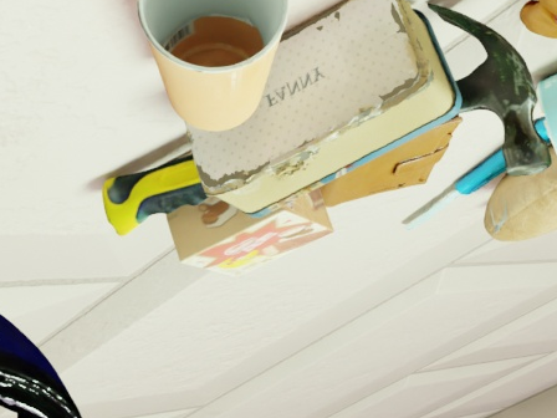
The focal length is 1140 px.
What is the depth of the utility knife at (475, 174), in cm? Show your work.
Edge pixels: (407, 225), (545, 123)
Real span parallel to the image plane ≈ 16.9 cm
Apparent span = √((545 − 407)² + (225 − 123)²) = 172 px
Depth = focal length × real span / apparent span = 1140 × 16.9 / 172 = 112.0 cm
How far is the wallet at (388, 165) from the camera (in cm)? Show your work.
Edge pixels: (319, 192), (460, 121)
Real span parallel to the image plane ≈ 13.3 cm
Apparent span = √((460 − 319)² + (192 − 121)²) = 158 px
Depth = focal length × real span / apparent span = 1140 × 13.3 / 158 = 96.0 cm
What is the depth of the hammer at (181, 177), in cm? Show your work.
Edge pixels: (101, 194), (541, 126)
Real span parallel to the image plane ≈ 30.9 cm
Apparent span = √((541 − 101)² + (194 − 126)²) = 445 px
Depth = focal length × real span / apparent span = 1140 × 30.9 / 445 = 79.2 cm
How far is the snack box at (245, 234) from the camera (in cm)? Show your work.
Edge pixels: (175, 248), (325, 206)
Real span parallel to the image plane ≈ 11.9 cm
Apparent span = √((325 − 175)² + (248 − 206)²) = 156 px
Depth = focal length × real span / apparent span = 1140 × 11.9 / 156 = 87.0 cm
